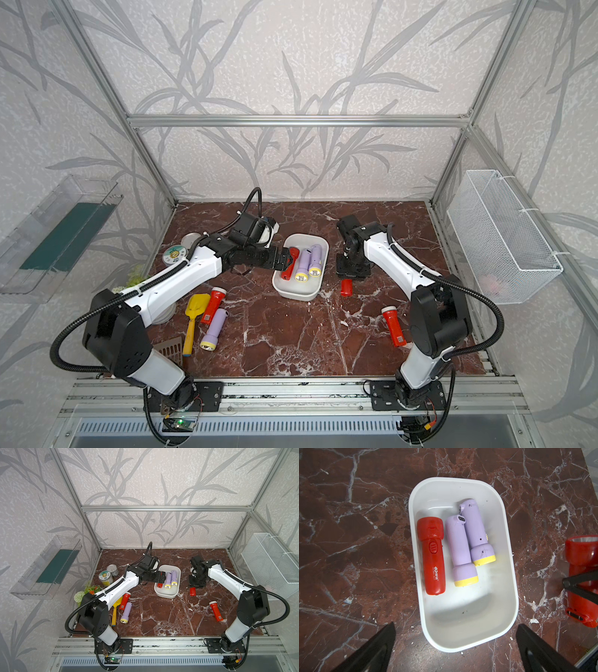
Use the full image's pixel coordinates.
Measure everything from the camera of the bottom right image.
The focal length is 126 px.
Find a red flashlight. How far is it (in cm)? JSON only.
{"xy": [432, 556], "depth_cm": 20.6}
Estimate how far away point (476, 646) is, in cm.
25.7
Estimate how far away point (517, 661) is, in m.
0.281
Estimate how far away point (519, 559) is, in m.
0.309
